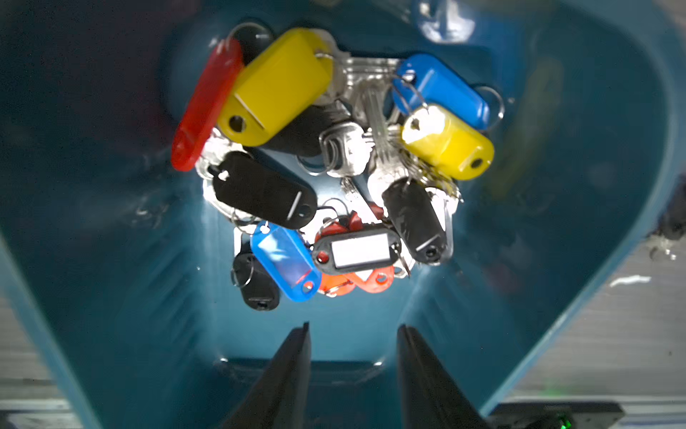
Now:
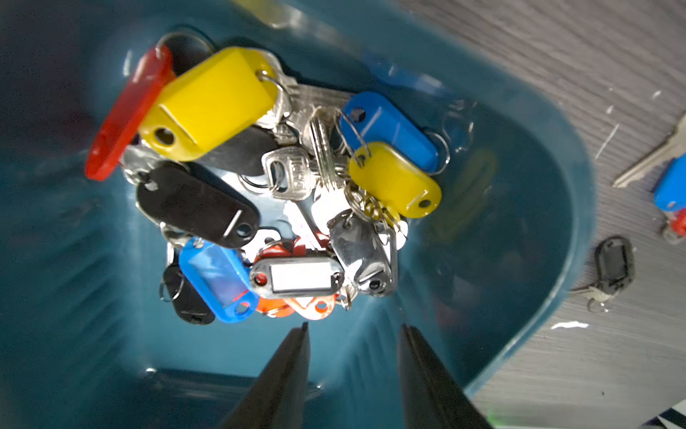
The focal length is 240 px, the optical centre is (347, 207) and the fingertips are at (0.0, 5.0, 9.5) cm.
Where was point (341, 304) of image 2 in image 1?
[398, 276]
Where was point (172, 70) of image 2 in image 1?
[241, 61]
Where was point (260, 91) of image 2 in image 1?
[318, 70]
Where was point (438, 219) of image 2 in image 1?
[492, 177]
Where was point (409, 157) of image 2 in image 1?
[460, 116]
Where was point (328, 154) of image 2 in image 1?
[381, 124]
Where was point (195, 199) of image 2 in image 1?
[261, 185]
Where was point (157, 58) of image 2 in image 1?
[227, 51]
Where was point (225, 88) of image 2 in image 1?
[288, 71]
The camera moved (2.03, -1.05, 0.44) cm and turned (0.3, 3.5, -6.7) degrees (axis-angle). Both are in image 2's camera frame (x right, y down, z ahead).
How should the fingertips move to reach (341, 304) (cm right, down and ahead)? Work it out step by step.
Match in image 1: (398, 276)
Lens distortion: small
Corrected for the turn = (398, 276) rotated by (-0.3, -3.5, 6.7) degrees = (375, 281)
Shift in x = 375 - 341 = 34 px
Pixels from centre = 375 - 347 = 28 px
Depth = (focal length * move right - pixels from centre * move ahead) / shift = (240 * 2.03 - 28 * 0.44) / 34 = (487.2 - 12.32) / 34 = 474.88 / 34 = 14.0 cm
Right of the camera ~ -0.3 cm
Down from the camera ~ 5.3 cm
From the fingertips = (right, down, depth) - fingertips = (-0.3, 5.3, 14.0) - (0.0, 5.0, 9.5) = (-0.3, 0.3, 4.5) cm
Between the fingers? no
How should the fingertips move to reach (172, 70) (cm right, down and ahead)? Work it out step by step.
Match in image 1: (241, 61)
Lens distortion: small
Corrected for the turn = (241, 61) rotated by (-0.3, -3.5, 6.7) degrees = (242, 46)
Shift in x = 242 - 172 = 70 px
Pixels from centre = 242 - 347 = -105 px
Depth = (focal length * move right - pixels from centre * move ahead) / shift = (240 * 2.03 - (-105) * 0.44) / 70 = (487.2 - (-46.2)) / 70 = 533.4 / 70 = 7.6 cm
Right of the camera ~ -5.6 cm
Down from the camera ~ -4.1 cm
From the fingertips = (right, down, depth) - fingertips = (-5.6, -4.1, 7.6) - (0.0, 5.0, 9.5) = (-5.6, -9.1, -1.9) cm
Between the fingers? no
